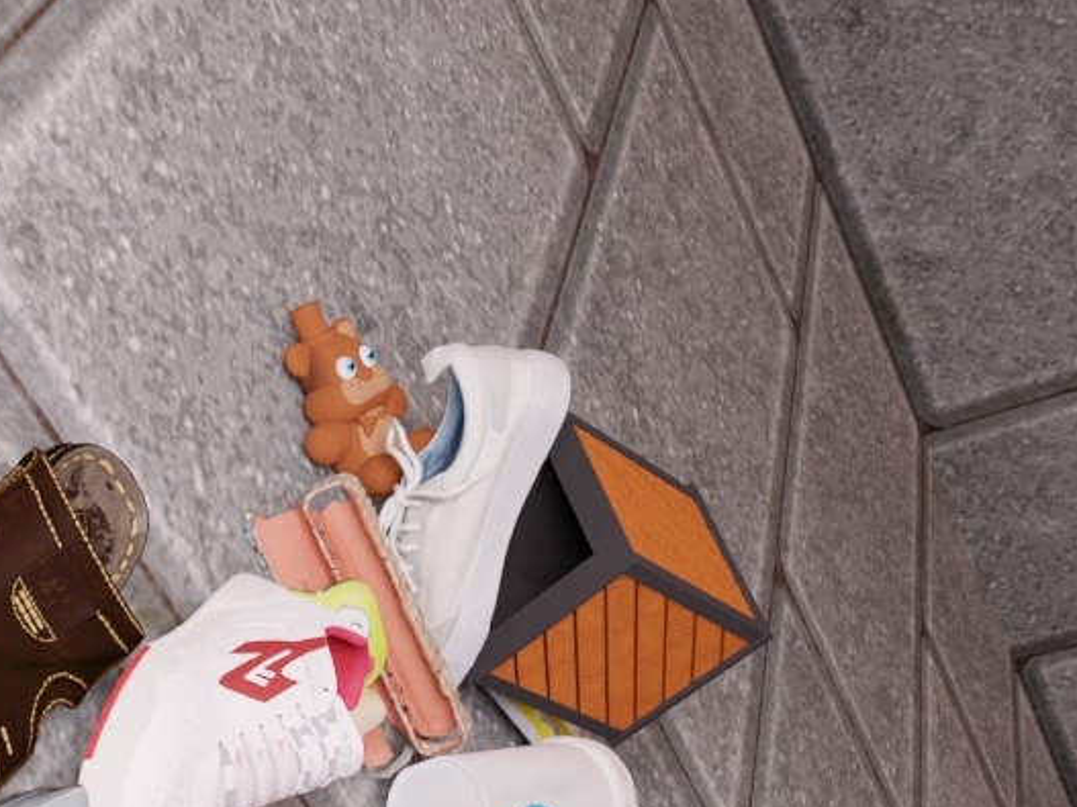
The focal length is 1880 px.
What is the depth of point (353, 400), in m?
1.159
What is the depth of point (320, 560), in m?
1.094
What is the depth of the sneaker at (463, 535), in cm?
115.1
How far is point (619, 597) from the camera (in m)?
1.200
